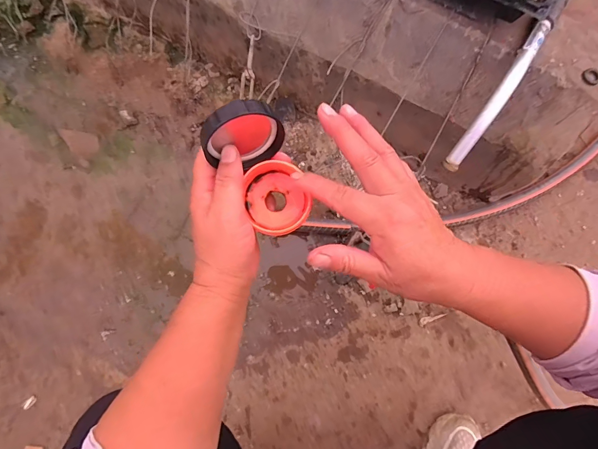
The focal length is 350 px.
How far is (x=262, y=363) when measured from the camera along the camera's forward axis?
630mm

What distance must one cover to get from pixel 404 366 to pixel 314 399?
17.3cm

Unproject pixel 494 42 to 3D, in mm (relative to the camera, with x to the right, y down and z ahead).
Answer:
(273, -254, 489)

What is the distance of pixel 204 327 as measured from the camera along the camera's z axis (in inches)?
10.00

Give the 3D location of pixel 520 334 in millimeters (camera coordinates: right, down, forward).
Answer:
(162, 81, 256)

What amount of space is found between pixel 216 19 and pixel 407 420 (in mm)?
783

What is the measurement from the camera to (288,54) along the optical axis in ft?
2.00

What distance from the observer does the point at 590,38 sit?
510mm

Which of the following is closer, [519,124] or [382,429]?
[519,124]

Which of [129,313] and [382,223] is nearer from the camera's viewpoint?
[382,223]

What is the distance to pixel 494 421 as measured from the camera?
0.61 m

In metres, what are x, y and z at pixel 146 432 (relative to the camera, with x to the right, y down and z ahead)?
(-0.099, 0.135, 0.228)

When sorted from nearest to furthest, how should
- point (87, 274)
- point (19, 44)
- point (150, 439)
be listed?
point (150, 439)
point (87, 274)
point (19, 44)

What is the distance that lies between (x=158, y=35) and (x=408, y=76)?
0.55 m

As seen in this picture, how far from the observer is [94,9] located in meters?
0.79

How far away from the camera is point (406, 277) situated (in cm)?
24.0

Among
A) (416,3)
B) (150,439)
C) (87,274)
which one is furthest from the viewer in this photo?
(87,274)

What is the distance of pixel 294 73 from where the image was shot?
64.5 cm

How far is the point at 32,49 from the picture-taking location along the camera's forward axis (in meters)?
0.79

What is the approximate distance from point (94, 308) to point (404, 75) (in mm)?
679

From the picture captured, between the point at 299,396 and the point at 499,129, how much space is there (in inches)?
21.60

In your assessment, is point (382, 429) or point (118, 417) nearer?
point (118, 417)

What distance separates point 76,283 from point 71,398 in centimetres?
20.1
